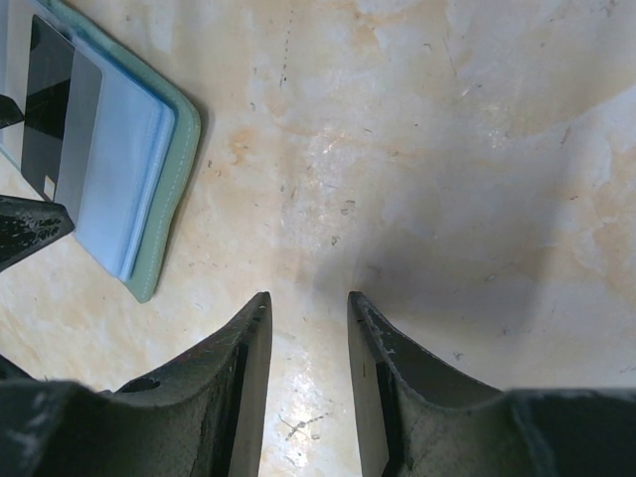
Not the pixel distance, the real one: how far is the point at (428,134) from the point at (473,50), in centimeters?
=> 2.4
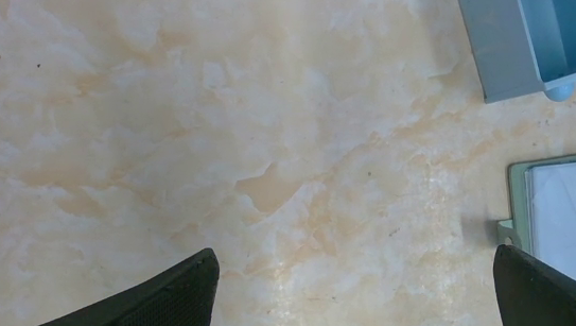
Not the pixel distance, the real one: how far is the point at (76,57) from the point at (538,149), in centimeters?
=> 31.6
